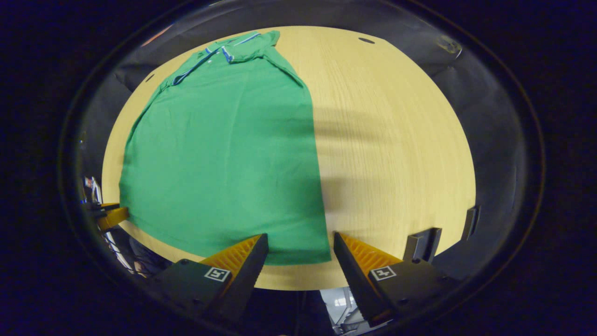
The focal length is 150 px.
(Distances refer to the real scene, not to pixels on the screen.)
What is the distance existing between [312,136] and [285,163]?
1.67 inches

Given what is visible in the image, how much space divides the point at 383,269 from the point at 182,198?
211 mm

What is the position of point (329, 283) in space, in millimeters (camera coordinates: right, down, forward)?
(35, 146, 126)

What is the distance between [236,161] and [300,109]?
9.8 cm

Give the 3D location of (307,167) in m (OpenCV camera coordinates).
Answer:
(0.008, -0.006, 0.149)

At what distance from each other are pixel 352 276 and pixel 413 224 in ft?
0.39

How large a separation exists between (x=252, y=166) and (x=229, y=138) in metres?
0.05

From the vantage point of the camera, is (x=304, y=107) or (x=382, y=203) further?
(x=304, y=107)

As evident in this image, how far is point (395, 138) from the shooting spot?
156 millimetres

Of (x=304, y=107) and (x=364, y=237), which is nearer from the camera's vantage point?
(x=364, y=237)

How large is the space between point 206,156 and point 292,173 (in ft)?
0.33

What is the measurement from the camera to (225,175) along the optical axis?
0.477ft

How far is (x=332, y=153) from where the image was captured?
0.500 feet

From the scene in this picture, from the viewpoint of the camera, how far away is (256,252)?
10.7cm

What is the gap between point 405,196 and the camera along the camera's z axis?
142 mm

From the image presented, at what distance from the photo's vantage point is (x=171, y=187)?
0.14 meters

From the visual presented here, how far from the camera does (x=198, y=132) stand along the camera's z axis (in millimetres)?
154

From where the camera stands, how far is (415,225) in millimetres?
135

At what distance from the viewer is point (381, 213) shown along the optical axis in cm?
14.0

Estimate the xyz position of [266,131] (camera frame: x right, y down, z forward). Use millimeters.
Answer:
(-35, -50, 155)

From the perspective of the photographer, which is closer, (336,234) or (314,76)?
(336,234)
